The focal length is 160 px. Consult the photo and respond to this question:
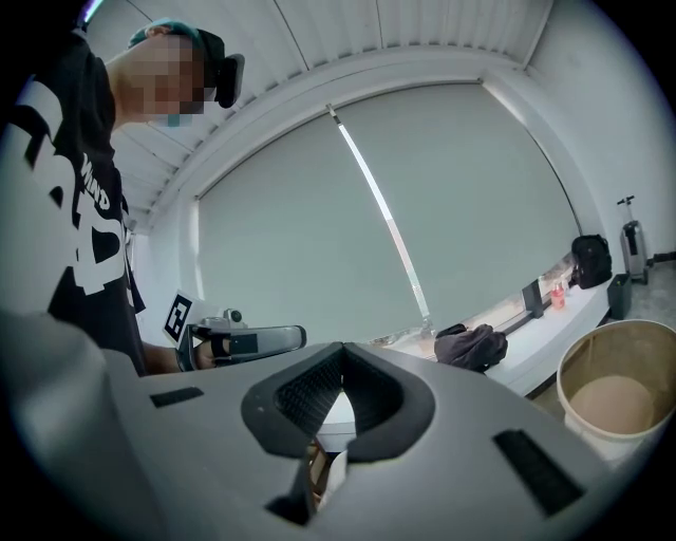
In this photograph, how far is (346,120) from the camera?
1039 mm

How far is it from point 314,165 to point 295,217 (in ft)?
1.388

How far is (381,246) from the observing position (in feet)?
2.941

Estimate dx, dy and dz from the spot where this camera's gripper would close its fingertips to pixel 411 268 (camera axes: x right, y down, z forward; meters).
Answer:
(0.380, -0.037, 0.740)

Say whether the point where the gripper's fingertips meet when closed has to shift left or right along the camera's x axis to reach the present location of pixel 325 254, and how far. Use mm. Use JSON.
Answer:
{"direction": "left", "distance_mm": 104}

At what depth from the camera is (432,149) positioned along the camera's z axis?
867mm

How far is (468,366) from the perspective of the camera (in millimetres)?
559

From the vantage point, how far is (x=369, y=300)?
0.885 m

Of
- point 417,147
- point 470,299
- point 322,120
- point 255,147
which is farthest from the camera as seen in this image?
point 255,147

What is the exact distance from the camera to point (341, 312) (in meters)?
0.914

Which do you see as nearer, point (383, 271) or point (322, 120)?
point (383, 271)

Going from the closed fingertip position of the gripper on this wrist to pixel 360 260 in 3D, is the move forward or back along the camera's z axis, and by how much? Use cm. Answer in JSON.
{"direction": "forward", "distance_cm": 81.0}

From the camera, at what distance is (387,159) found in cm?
93.4

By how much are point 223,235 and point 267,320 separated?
0.876 metres

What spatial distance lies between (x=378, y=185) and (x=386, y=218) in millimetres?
229

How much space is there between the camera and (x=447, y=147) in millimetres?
844

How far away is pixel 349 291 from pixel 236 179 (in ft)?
4.920

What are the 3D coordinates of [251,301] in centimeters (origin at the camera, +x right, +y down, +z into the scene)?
(-68.0, 26.3, 107.1)

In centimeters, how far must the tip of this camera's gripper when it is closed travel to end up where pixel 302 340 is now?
6.5

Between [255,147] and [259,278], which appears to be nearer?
[259,278]

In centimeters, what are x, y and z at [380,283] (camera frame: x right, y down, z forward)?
(20.6, 9.9, 87.9)

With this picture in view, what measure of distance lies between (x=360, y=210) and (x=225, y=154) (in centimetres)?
153.4

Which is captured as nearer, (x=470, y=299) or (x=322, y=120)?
(x=470, y=299)

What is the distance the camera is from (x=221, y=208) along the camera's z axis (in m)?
1.268

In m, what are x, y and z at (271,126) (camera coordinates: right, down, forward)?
(-0.659, -1.281, 1.109)

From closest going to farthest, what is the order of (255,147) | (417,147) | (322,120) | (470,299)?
(470,299) → (417,147) → (322,120) → (255,147)

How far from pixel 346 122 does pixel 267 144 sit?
0.765m
